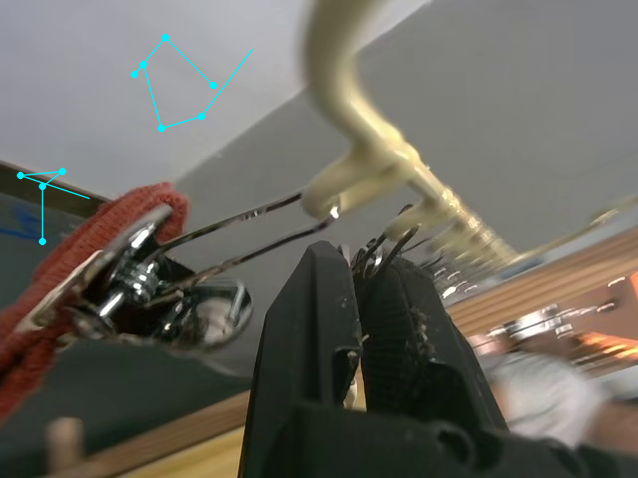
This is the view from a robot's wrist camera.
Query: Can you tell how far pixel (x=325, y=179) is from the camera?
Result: approx. 0.091 meters
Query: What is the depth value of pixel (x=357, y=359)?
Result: approx. 0.065 meters
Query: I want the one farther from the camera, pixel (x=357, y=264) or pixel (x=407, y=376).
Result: pixel (x=357, y=264)
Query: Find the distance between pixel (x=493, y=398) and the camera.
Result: approx. 0.063 meters
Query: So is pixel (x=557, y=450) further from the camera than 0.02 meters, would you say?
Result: yep
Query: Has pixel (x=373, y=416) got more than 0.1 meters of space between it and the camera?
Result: nope
